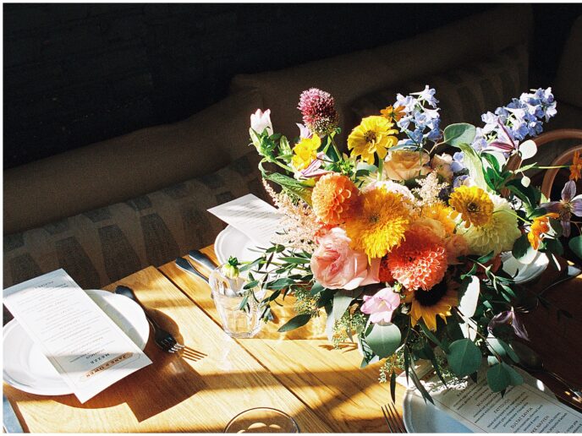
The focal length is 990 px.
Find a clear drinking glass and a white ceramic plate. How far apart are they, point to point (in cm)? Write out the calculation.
Clear drinking glass: at (233, 302), depth ≈ 134.3 cm
White ceramic plate: at (41, 369), depth ≈ 130.2 cm
Gap across the image ≈ 26.4 cm
Depth gap = 134.3 - 130.2 = 4.1 cm
Total distance = √(gap across the image² + depth gap²) = √(26.4² + 4.1²) = 26.7 cm
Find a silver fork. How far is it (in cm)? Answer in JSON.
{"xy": [157, 329], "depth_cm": 137.4}
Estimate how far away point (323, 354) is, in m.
1.354
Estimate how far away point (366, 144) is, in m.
1.247
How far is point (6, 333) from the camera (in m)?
1.352
